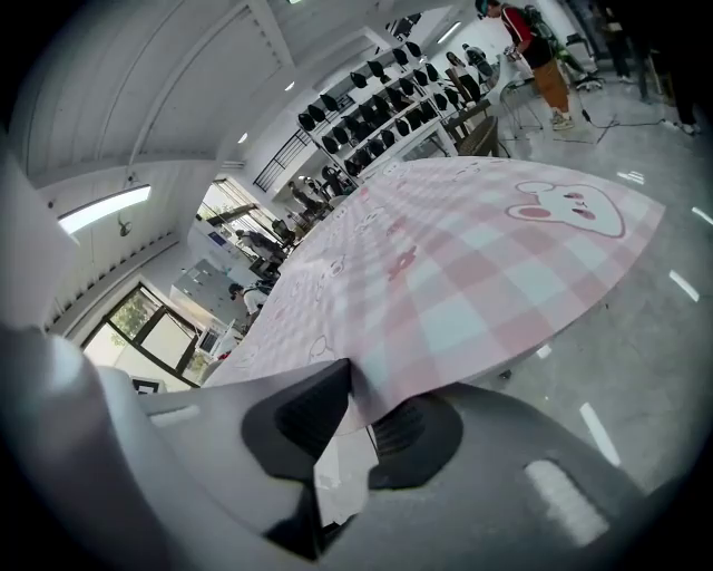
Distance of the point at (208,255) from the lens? 307 cm
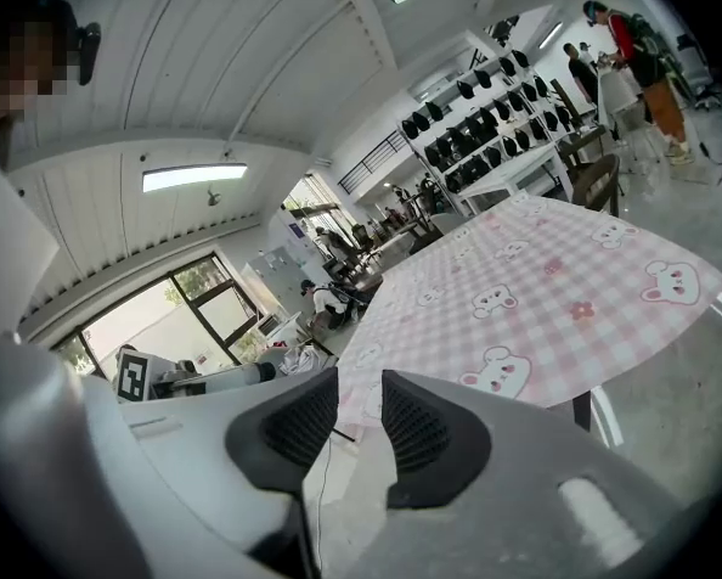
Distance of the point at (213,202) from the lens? 169 cm
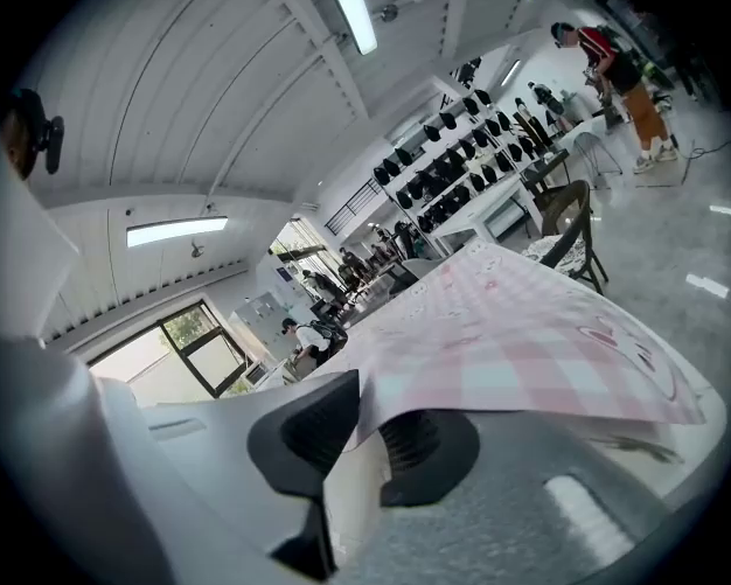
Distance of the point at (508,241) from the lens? 184 cm
